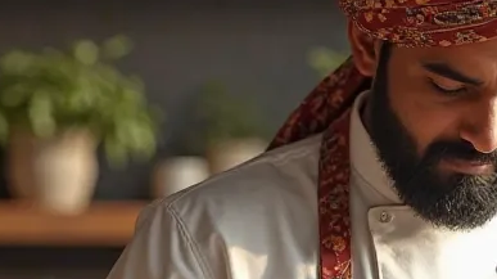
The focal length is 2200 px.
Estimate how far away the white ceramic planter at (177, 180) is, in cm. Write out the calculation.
Edge pixels: (151, 188), (208, 164)
Actual size ~ 12.8 cm
Apparent size = sqrt((208 - 151)**2 + (188 - 164)**2) = 62 px
Depth = focal length * actual size / apparent size = 2200 * 12.8 / 62 = 454.2 cm
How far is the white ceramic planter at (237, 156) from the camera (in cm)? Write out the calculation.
Edge pixels: (208, 167), (265, 143)
Actual size ~ 12.7 cm
Apparent size = sqrt((265 - 208)**2 + (167 - 143)**2) = 62 px
Depth = focal length * actual size / apparent size = 2200 * 12.7 / 62 = 450.6 cm
